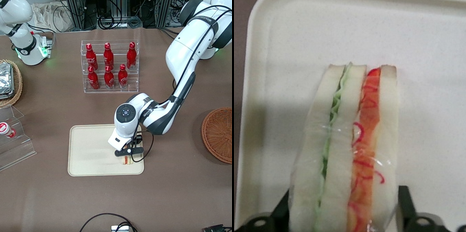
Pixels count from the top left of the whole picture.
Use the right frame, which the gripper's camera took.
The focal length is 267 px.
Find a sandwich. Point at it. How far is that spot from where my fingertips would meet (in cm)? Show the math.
Where the fingertips would meet: pixel (350, 196), depth ≈ 16.3 cm
Sandwich: pixel (348, 169), depth ≈ 12.4 cm
Forward = object depth - fingertip depth = 12.4 - 16.3 = -3.9 cm
Right of the fingertips ≈ 0.2 cm
Down from the fingertips ≈ -2.5 cm
Total distance = √(forward² + right² + down²) = √((-3.9)² + 0.2² + (-2.5)²) = 4.6 cm
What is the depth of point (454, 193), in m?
0.20
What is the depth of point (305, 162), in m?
0.13
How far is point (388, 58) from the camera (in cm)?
19.1
